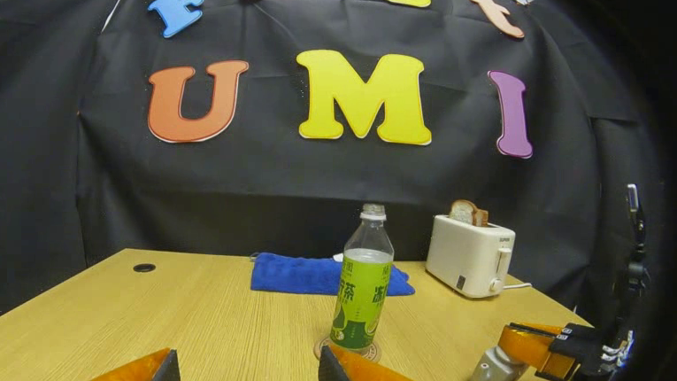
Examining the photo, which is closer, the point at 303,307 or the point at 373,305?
the point at 373,305

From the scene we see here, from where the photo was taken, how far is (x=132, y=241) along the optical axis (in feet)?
1.962

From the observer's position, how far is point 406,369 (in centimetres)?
26.7

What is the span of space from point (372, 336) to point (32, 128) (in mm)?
886

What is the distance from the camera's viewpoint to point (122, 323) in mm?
251

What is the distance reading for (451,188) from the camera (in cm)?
71.5

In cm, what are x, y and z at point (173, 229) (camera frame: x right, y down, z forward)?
(-41.6, 10.6, 61.1)

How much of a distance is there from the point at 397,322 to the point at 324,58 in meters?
0.693

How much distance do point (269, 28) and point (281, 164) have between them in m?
0.466

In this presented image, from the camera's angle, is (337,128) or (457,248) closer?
(457,248)

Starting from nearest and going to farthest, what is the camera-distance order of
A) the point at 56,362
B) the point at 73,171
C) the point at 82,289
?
the point at 56,362 → the point at 82,289 → the point at 73,171

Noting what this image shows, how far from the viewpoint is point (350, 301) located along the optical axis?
0.287 metres

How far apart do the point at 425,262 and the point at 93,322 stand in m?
0.754

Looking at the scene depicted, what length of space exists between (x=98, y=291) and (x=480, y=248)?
718 millimetres

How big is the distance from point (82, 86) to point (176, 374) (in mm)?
917

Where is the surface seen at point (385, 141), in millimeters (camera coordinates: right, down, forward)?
(122, -139, 688)

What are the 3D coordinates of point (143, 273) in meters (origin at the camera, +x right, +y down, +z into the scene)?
(-0.384, 0.182, 0.435)

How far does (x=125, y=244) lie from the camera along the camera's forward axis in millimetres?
590

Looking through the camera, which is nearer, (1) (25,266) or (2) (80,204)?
(1) (25,266)

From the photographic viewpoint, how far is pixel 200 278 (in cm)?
46.3

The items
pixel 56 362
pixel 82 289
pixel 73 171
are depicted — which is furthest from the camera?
pixel 73 171

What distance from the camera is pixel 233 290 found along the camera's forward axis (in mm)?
437

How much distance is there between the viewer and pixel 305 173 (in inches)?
25.71
